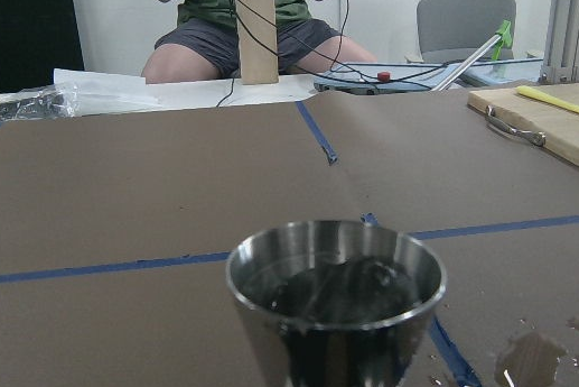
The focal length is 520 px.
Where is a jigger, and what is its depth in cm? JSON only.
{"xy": [330, 329], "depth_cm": 15.4}
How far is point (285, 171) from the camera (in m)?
0.50
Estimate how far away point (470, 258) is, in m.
0.34
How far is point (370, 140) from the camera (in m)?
0.56
